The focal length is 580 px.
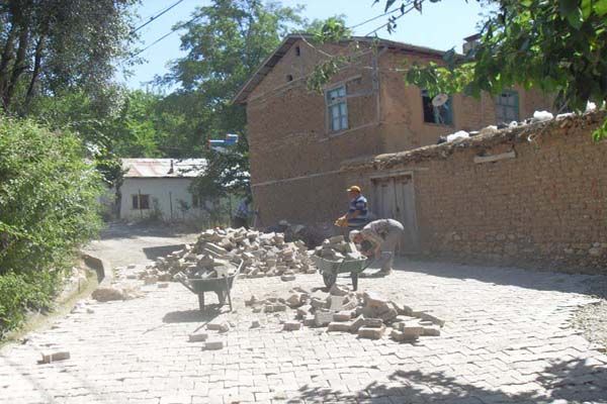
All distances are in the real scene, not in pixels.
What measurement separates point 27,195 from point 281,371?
3.76 m

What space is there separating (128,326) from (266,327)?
1.95 meters

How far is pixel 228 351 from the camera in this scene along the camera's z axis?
6.17m

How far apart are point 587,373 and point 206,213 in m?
31.0

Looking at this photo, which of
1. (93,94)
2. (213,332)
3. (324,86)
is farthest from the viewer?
(324,86)

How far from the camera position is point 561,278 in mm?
9594

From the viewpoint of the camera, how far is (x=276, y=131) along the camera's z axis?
21078mm

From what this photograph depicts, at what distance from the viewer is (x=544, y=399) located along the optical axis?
173 inches

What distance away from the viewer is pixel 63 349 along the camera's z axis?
649 centimetres

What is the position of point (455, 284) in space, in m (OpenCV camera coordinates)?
(2.60, 1.41, 9.90)

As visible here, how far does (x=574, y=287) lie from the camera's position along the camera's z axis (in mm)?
8695

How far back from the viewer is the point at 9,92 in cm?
1266

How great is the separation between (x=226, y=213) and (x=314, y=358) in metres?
28.1

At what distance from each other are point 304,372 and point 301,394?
0.60 m

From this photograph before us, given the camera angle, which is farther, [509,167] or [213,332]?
[509,167]

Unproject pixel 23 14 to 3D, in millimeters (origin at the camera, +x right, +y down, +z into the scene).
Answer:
(-5719, -3837, 11867)

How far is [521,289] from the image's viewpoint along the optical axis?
29.2 feet

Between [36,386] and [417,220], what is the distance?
34.9ft

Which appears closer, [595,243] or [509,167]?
[595,243]

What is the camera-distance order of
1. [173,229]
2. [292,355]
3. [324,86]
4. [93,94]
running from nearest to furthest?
1. [292,355]
2. [93,94]
3. [324,86]
4. [173,229]

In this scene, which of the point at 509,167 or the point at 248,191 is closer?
the point at 509,167

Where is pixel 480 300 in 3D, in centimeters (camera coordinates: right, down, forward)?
(251, 140, 826)

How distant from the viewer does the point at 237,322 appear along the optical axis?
7699 millimetres
